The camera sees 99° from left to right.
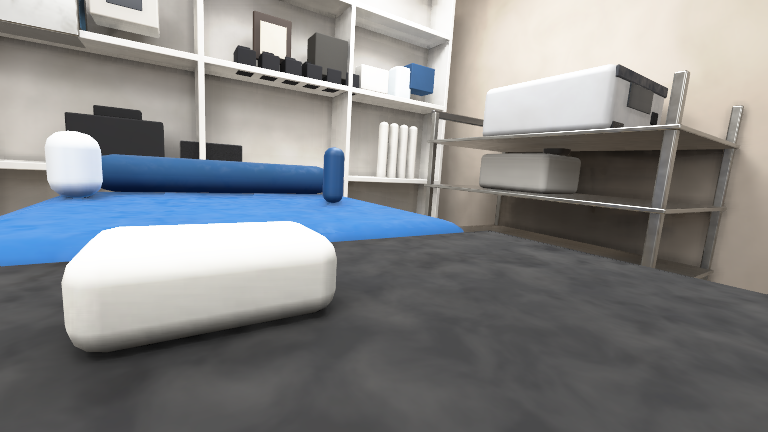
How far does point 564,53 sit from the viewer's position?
210.3 centimetres

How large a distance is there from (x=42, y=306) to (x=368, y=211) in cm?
55.2

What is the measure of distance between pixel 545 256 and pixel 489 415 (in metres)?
0.312

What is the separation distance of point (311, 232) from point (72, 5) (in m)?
1.956

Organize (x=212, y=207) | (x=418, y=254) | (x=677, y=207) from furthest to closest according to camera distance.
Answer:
(x=677, y=207) → (x=212, y=207) → (x=418, y=254)

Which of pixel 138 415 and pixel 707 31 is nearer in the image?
pixel 138 415

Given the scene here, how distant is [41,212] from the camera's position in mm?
481

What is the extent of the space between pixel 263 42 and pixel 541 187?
1.724 meters

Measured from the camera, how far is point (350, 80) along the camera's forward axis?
2119 millimetres

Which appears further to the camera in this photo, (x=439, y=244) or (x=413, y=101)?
(x=413, y=101)

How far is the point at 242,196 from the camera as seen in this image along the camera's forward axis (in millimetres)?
864

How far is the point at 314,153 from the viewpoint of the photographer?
232.0 centimetres

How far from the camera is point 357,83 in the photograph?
215.9 centimetres

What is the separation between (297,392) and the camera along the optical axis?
0.134 meters

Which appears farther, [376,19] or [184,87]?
[376,19]

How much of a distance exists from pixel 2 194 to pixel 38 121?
1.243 feet

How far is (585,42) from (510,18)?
0.661 meters

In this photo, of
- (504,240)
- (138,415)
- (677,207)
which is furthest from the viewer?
(677,207)

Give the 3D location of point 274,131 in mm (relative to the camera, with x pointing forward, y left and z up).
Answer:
(2152, 720, 555)

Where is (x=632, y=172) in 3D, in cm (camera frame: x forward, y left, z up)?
(180.9, -137.3, 24.0)

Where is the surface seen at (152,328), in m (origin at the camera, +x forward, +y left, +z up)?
(0.152, 0.108, -0.052)

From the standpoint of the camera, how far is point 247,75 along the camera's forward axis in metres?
1.881

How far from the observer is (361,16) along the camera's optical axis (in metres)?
2.199
